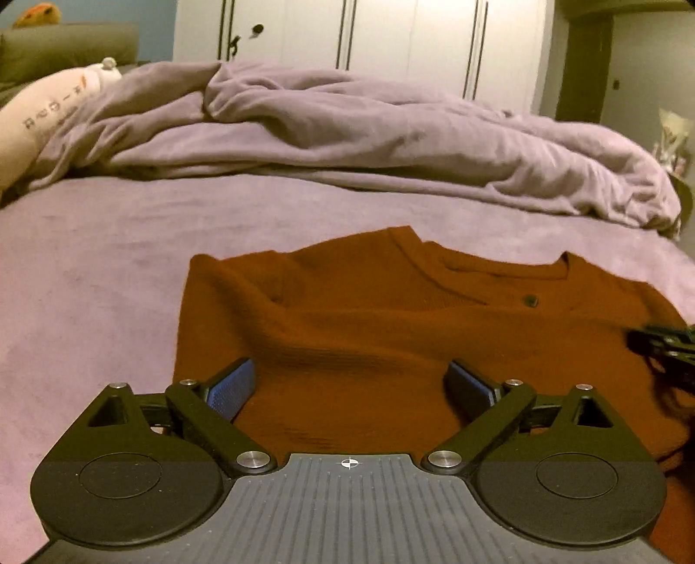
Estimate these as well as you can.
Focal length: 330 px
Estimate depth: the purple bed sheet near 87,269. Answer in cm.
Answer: The range from the camera to the purple bed sheet near 87,269 is 21.1 cm.
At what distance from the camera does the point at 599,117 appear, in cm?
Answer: Along the camera's viewing axis, the point at 599,117 is 198.1 cm out.
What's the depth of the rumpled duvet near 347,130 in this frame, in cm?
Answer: Relative to the camera, the rumpled duvet near 347,130 sits at a depth of 40.1 cm.
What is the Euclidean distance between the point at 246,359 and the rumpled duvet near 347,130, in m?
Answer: In the real scene, the point at 246,359 and the rumpled duvet near 347,130 are separated by 0.362 m, point to point.
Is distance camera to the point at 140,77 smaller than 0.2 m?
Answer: no
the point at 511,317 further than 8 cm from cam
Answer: yes
